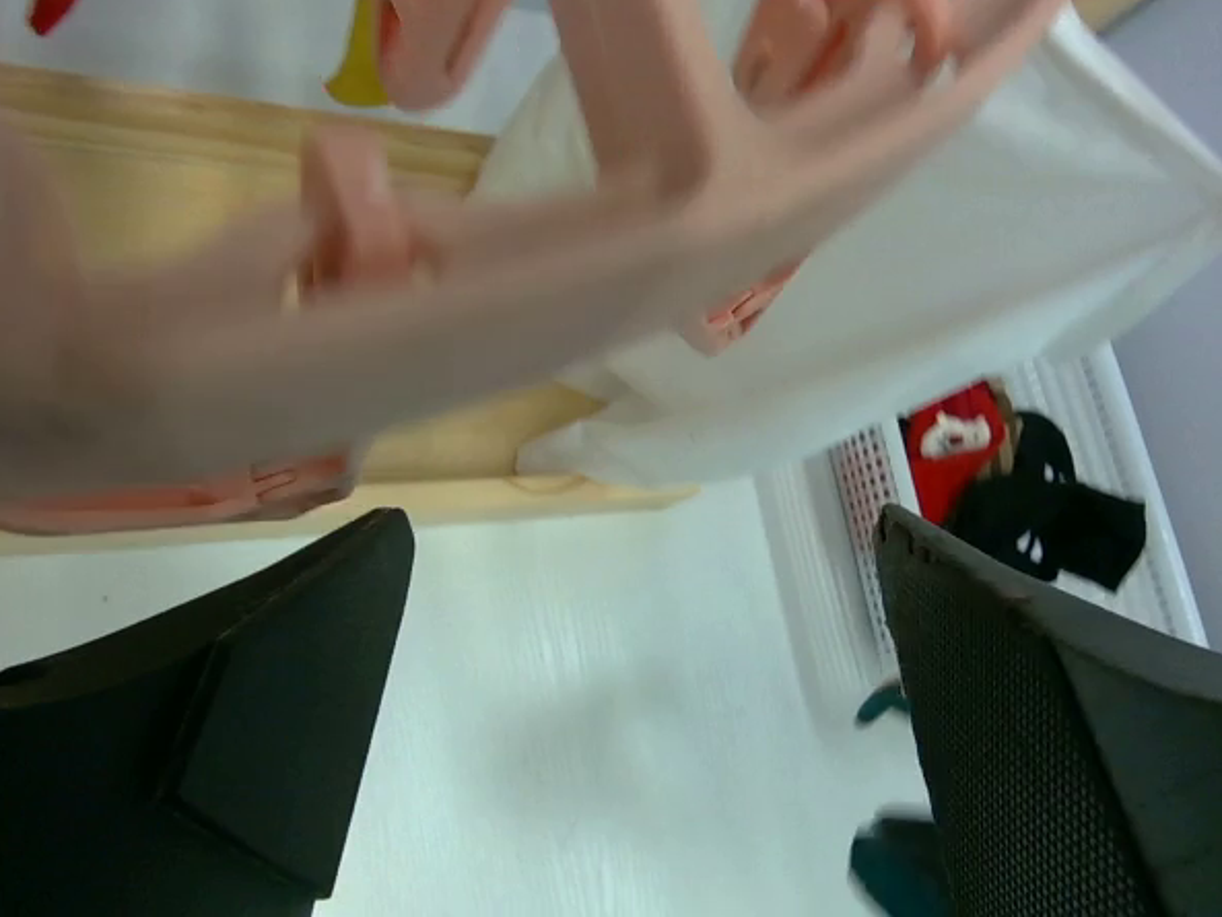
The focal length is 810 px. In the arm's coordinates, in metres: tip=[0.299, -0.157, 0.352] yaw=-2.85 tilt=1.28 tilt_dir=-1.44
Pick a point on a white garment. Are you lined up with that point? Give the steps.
White garment: at (1074, 205)
Where the gripper would land if it went straight down: (354, 664)
Error right in the image ≈ 0.150 m
Error up in the image ≈ 0.117 m
Image right, in the arm's axes = (cos(yaw), sin(yaw)) = (cos(-2.85), sin(-2.85)) = (-0.958, -0.287)
Image up, in the arm's axes = (-sin(yaw), cos(yaw)) = (0.287, -0.958)
Move = error right * image right + error up * image up = 0.150 * (-0.958, -0.287) + 0.117 * (0.287, -0.958) = (-0.110, -0.155) m
Target = tip + move = (0.299, -0.157) + (-0.110, -0.155) = (0.189, -0.312) m
Distance to move = sqrt((-0.110)^2 + (-0.155)^2) = 0.190 m
Lined up (within 0.02 m)? 0.190 >= 0.02, so no
